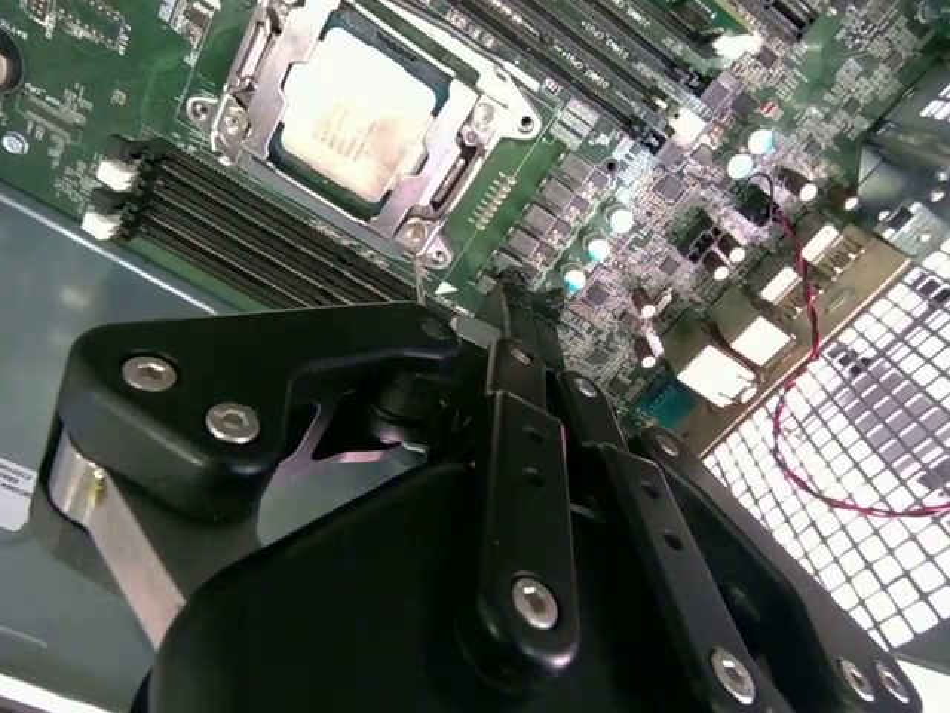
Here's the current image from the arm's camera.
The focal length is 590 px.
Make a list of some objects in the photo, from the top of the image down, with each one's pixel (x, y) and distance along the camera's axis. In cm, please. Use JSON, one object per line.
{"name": "metal CPU socket bracket", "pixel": [483, 107], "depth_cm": 18.7}
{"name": "green motherboard", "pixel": [652, 115], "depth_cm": 18.2}
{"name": "black memory slot", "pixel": [636, 118], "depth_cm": 18.7}

